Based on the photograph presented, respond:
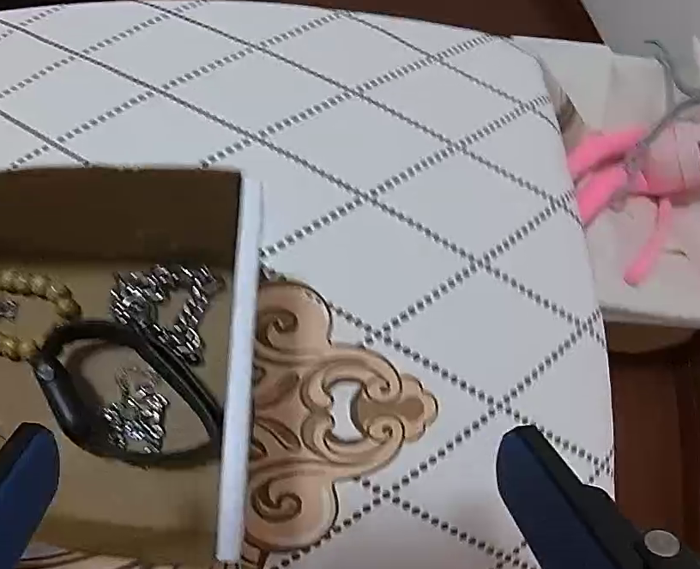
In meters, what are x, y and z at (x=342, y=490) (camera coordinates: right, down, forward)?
(-0.001, 0.081, 0.197)

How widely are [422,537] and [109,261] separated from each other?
6.87 inches

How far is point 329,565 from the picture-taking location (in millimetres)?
185

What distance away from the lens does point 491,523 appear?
201 millimetres

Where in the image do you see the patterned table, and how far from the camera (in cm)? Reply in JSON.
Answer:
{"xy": [367, 124], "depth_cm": 26.6}

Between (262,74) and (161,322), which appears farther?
(262,74)

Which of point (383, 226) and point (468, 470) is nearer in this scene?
point (468, 470)

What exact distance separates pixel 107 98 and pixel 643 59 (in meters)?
0.76

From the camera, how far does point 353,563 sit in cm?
18.7

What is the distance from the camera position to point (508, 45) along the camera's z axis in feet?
1.03

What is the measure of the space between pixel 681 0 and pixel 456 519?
2.897ft

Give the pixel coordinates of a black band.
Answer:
[63,382]

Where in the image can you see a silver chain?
[165,296]

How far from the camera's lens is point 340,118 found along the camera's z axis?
265mm

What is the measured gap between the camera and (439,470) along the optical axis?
8.12 inches

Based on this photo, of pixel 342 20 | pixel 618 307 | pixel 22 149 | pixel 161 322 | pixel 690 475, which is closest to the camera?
pixel 161 322

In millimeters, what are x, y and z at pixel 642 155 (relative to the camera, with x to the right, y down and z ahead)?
(384, -162, 598)

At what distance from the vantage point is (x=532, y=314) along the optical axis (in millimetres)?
240

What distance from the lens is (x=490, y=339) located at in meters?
0.23

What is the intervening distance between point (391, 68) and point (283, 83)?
6.4cm
